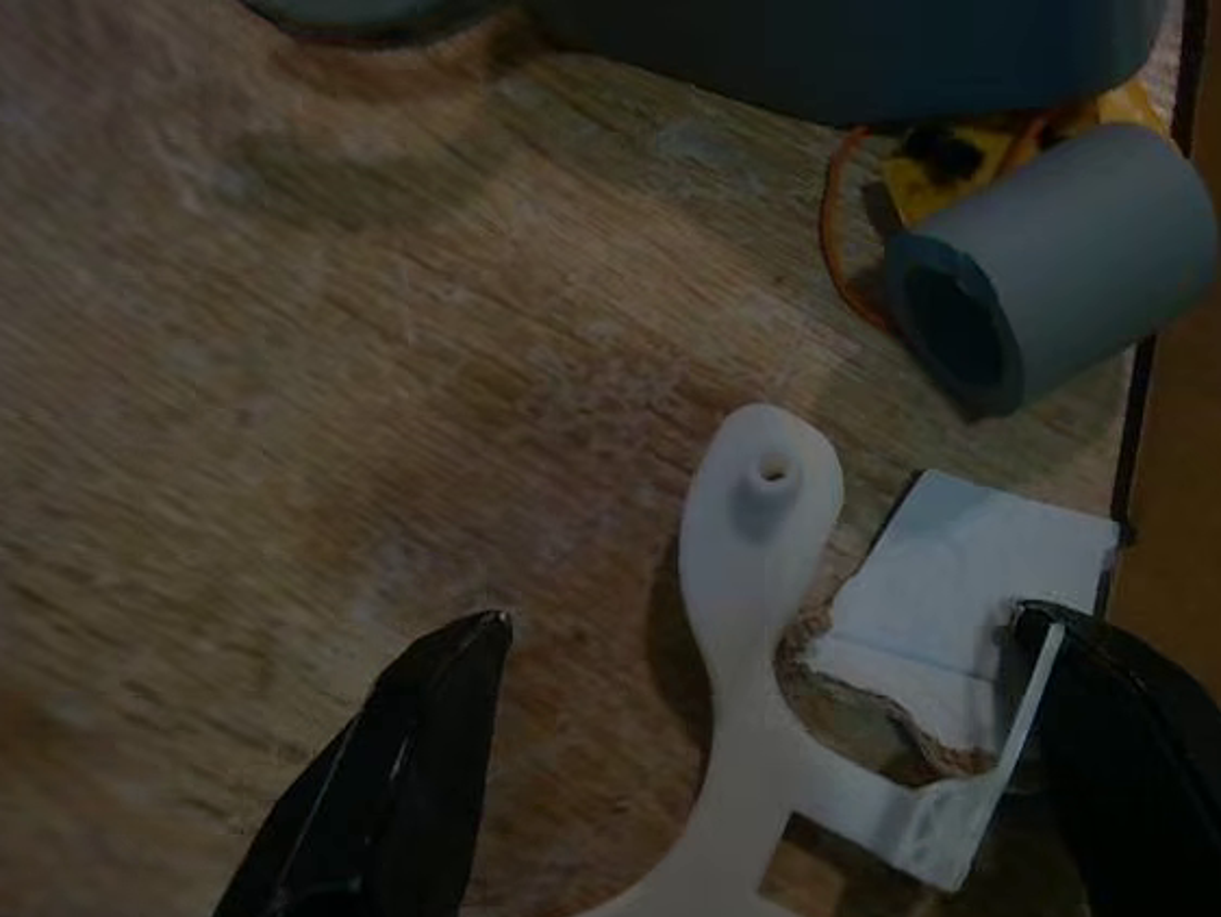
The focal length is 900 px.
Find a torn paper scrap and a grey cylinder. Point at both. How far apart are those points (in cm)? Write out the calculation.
Torn paper scrap: at (967, 548), depth ≈ 11.4 cm
Grey cylinder: at (1065, 261), depth ≈ 10.0 cm
Difference across the image ≈ 3.4 cm
Depth difference = 11.4 - 10.0 = 1.4 cm
Total distance = √(difference across the image² + depth difference²) = √(3.4² + 1.4²) = 3.7 cm
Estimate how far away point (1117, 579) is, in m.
0.112
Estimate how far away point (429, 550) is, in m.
0.118
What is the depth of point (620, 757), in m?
0.109
